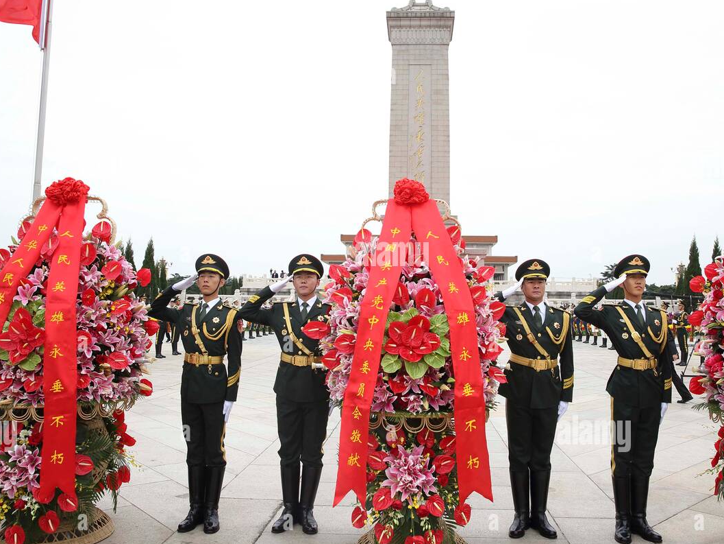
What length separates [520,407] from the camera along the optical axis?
3.63 metres

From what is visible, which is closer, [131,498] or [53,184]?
[53,184]

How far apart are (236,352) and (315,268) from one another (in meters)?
0.86

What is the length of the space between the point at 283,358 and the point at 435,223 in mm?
1562

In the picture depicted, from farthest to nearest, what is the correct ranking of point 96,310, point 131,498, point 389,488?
point 131,498
point 96,310
point 389,488

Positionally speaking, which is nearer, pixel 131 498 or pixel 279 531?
pixel 279 531

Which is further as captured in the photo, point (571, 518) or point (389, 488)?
point (571, 518)

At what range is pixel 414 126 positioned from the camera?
25496 millimetres

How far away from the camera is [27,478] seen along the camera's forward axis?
319 cm

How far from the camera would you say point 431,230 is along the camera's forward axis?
3.05 m

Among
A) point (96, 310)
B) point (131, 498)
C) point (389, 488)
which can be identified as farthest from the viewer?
point (131, 498)

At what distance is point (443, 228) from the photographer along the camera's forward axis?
305cm

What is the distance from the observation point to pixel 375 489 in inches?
115

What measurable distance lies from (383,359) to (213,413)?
163cm

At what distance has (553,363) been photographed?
144 inches

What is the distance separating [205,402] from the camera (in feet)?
12.2

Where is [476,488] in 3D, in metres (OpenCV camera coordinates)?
(0.63, 1.19, 2.73)

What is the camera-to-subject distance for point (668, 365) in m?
3.53

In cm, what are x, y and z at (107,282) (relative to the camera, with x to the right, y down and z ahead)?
(-167, 7, 346)

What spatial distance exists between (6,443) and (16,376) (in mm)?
454

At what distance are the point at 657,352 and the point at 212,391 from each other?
322cm

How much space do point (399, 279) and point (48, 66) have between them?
4.19 metres

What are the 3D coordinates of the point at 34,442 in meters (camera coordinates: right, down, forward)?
(-2.06, 1.07, 3.30)
